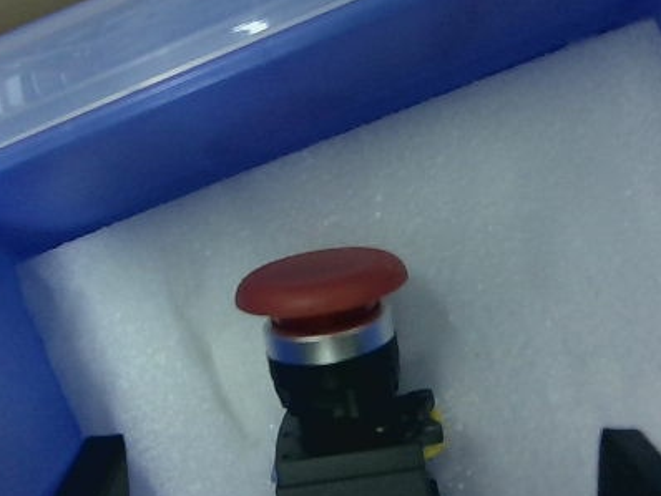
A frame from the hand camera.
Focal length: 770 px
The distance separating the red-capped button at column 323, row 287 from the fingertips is 0.035 m.
